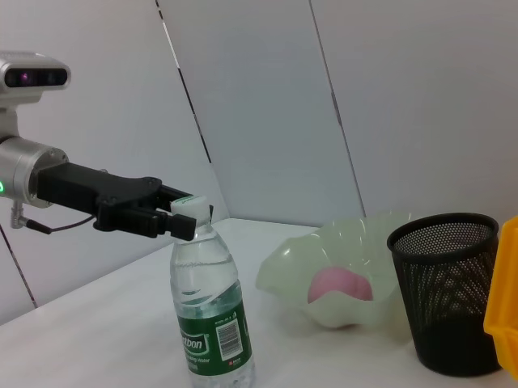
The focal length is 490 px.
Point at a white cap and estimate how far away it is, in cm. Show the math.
Pixel: (193, 206)
Edge pixels: (178, 214), (209, 208)
Size in the image = √((209 − 178)² + (214 − 208)²) = 32 px
Physical size ≈ 2.8 cm
Depth = focal length × physical size / size in the image = 490 × 2.8 / 32 = 42.9 cm
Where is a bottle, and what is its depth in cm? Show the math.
Pixel: (205, 287)
Edge pixels: (173, 300), (240, 288)
Size in the image = √((240 − 173)² + (300 − 288)²) = 68 px
Physical size ≈ 5.9 cm
Depth = focal length × physical size / size in the image = 490 × 5.9 / 68 = 42.5 cm
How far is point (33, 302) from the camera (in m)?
0.878
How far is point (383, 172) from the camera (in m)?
0.671
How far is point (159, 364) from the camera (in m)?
0.539
